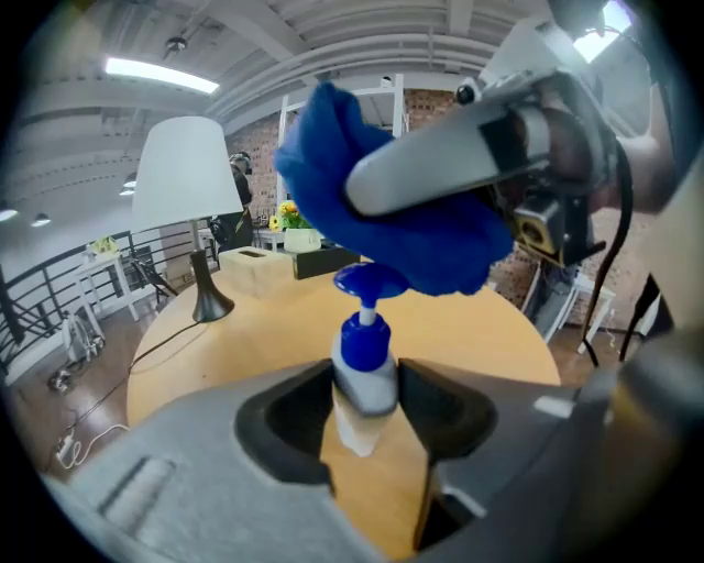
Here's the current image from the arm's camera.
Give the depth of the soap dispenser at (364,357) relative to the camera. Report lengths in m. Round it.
Estimated at 0.06 meters.
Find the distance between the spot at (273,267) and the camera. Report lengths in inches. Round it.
Roughly 15 inches from the viewpoint.
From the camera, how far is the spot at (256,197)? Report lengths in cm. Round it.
The camera is 200 centimeters from the spot at (256,197).
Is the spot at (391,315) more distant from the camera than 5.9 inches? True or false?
True
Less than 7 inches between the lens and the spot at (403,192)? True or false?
True
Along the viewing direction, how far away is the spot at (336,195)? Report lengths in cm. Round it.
Estimated at 8 centimeters.
